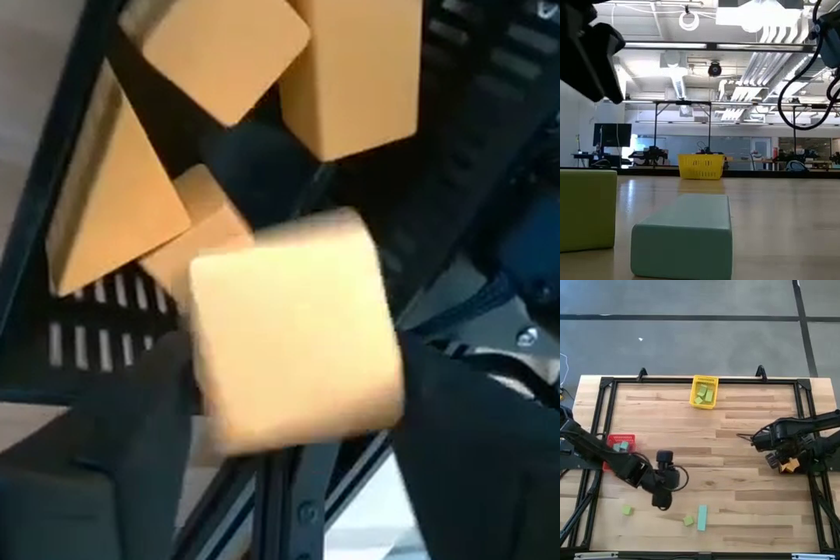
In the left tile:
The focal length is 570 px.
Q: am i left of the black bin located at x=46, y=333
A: nope
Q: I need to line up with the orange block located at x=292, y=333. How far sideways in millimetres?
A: 2 mm to the left
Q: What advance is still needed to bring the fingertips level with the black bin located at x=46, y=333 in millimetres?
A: ~35 mm
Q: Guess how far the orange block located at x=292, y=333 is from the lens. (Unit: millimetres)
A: ~90 mm
